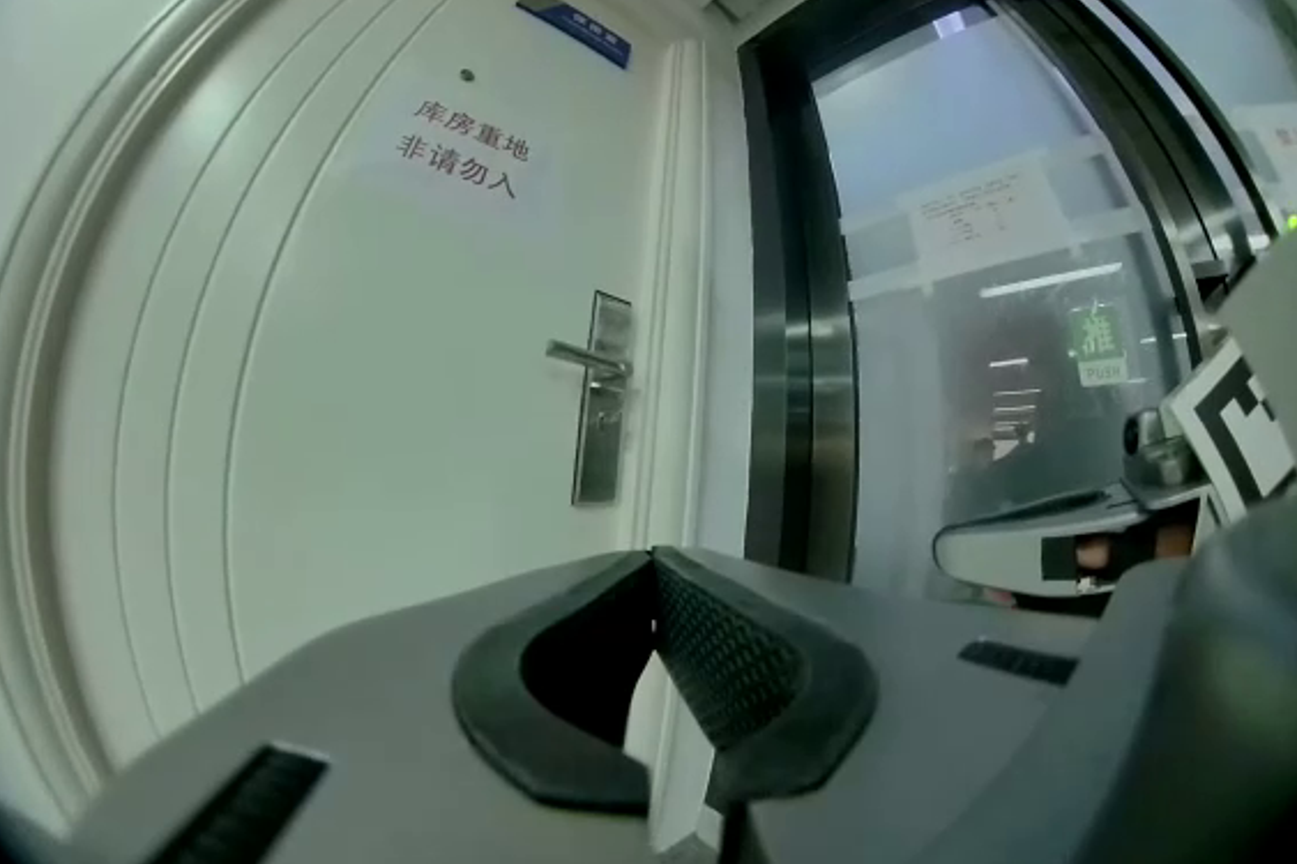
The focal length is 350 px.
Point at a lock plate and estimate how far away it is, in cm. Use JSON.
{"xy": [600, 432], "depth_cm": 52.1}
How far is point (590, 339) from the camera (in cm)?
53.2
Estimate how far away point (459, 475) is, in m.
0.393
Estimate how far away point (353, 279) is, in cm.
33.4
